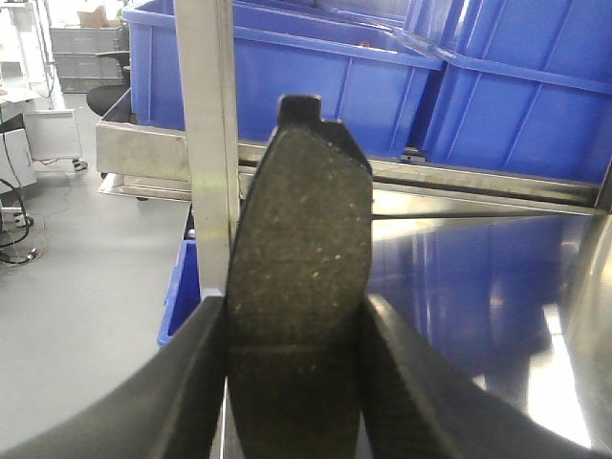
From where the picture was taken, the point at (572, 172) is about 79.3 centimeters away.
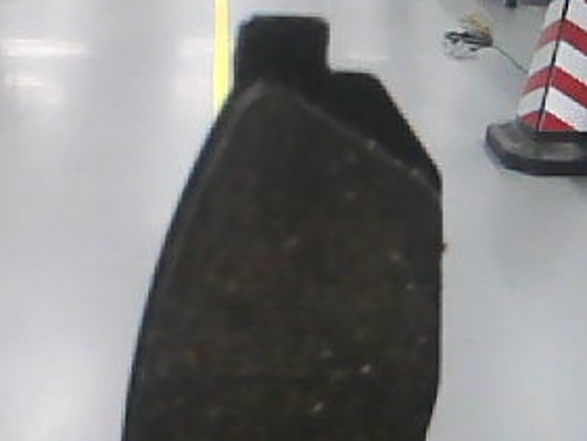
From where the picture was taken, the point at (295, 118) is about 15.4 centimeters away.
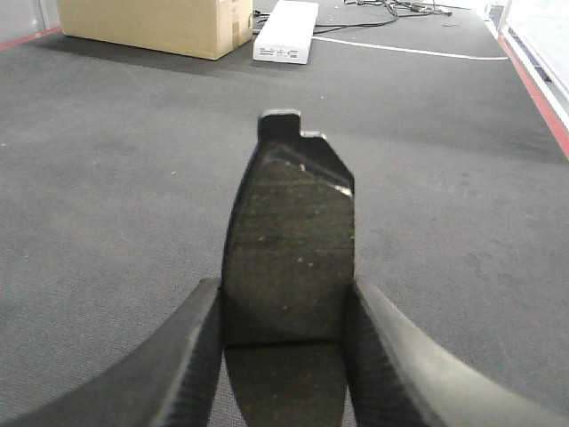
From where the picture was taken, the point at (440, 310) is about 45.3 centimeters away.
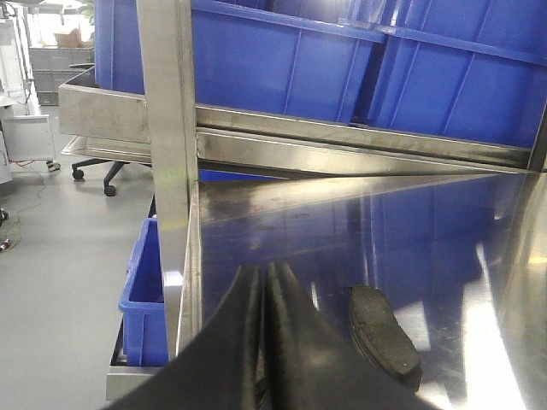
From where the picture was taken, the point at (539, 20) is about 69.1 centimeters away.
